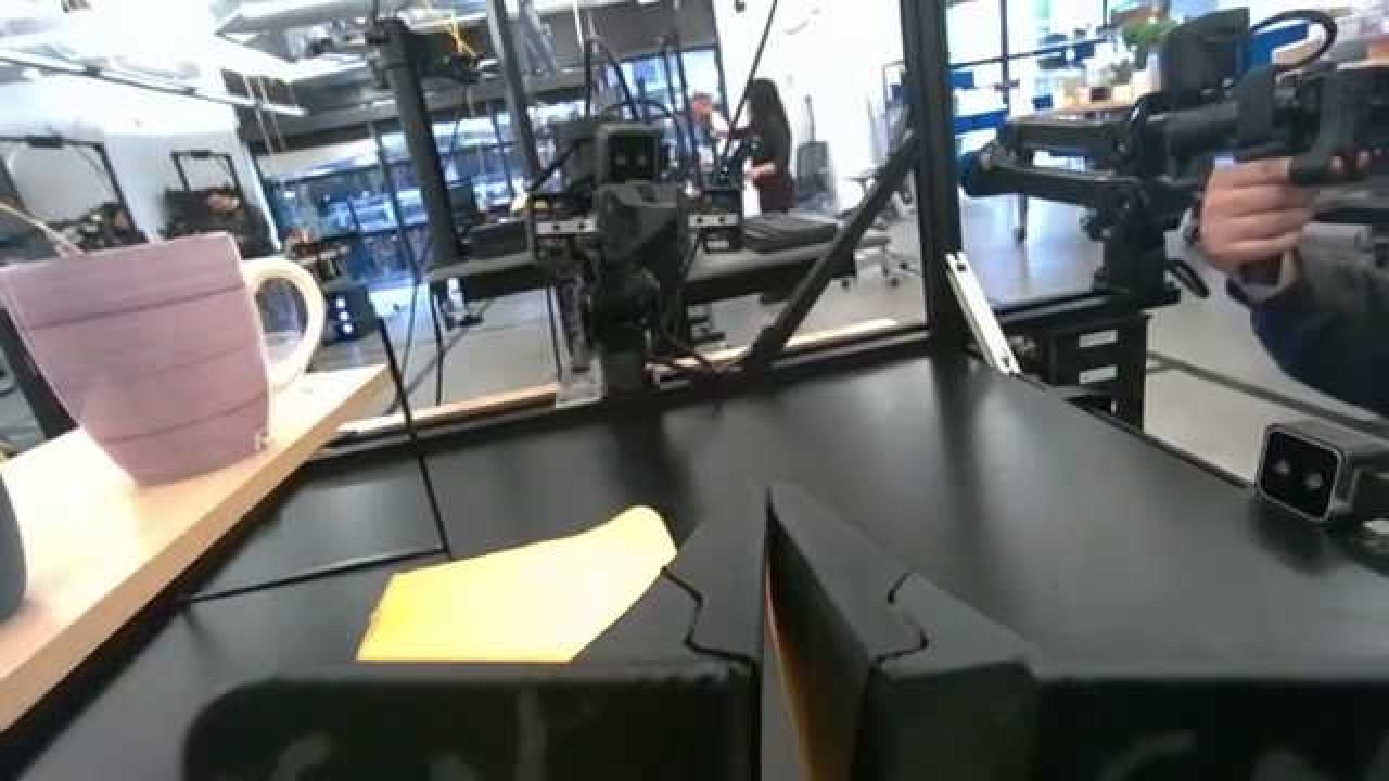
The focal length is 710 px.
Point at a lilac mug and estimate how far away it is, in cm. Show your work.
Pixel: (137, 322)
Edges: (152, 244), (193, 477)
Size in the image = √((193 - 152)² + (477 - 244)²) = 237 px
True size ≈ 10.2 cm
Distance from the camera = focal length · true size / size in the image = 710 · 10.2 / 237 = 30.6 cm
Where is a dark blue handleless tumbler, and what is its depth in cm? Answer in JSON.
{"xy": [11, 543], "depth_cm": 21.4}
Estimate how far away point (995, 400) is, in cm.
60.8
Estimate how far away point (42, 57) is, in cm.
363.2
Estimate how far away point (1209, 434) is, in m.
2.215
